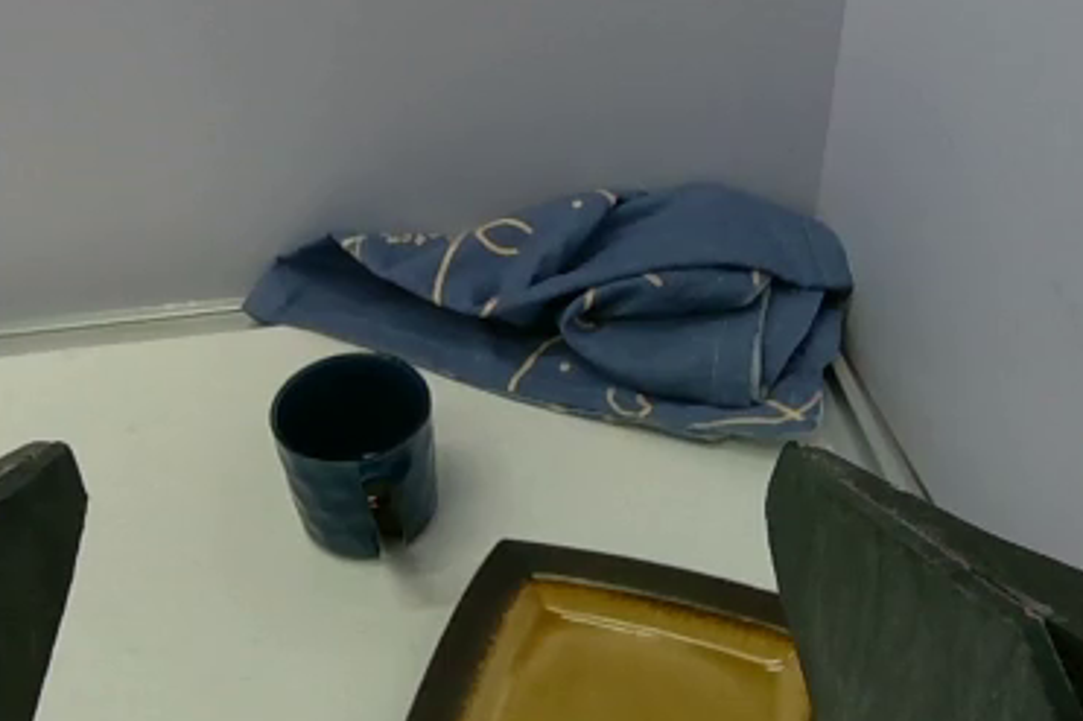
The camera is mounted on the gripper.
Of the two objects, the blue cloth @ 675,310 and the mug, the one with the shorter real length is the mug.
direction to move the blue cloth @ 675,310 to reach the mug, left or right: left
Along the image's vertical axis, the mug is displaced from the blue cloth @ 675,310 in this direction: down.
